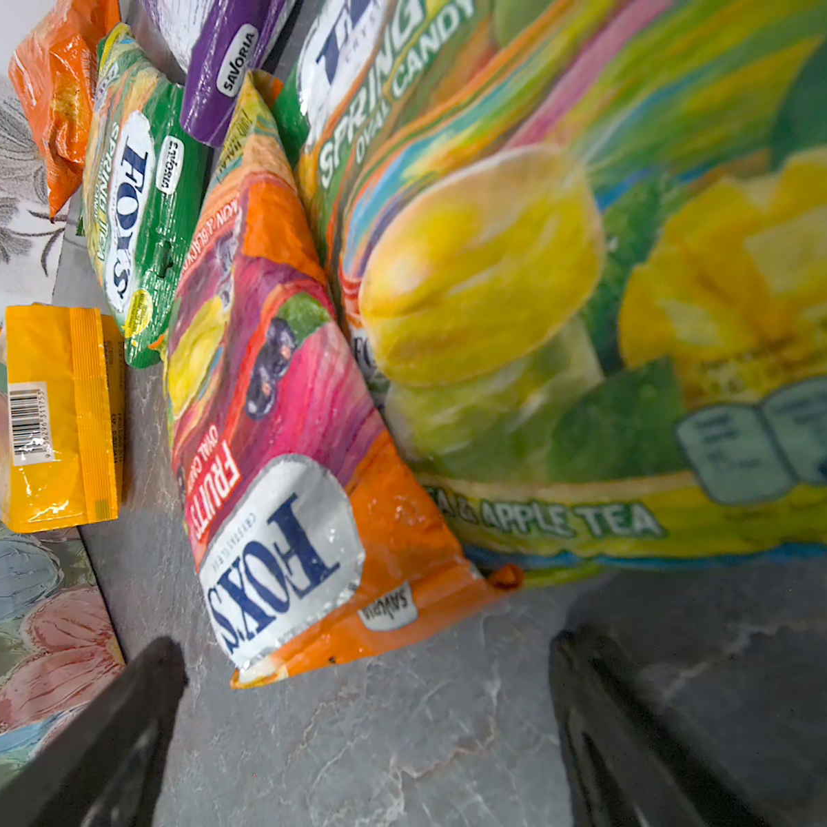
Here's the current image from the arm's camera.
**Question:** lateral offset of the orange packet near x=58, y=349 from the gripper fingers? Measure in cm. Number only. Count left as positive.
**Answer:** 19.1

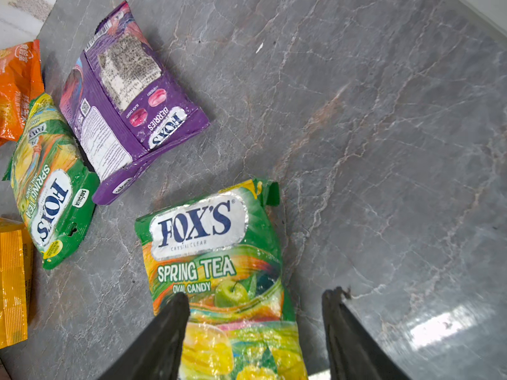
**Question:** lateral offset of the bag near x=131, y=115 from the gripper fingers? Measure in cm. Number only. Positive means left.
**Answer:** 10.4

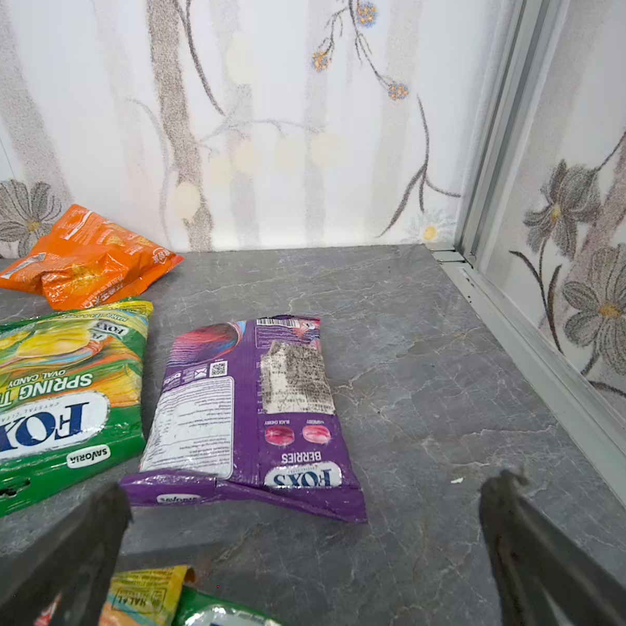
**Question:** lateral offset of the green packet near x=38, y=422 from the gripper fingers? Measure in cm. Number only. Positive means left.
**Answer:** 16.4

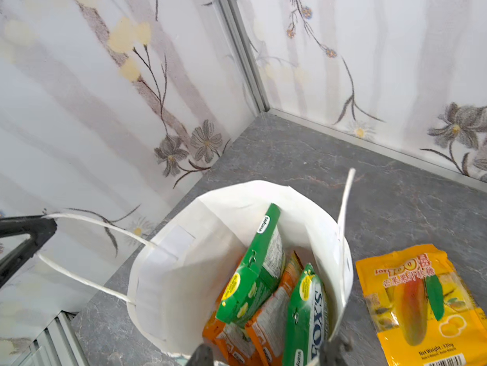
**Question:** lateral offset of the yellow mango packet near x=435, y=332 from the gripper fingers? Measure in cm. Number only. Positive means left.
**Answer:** -22.8

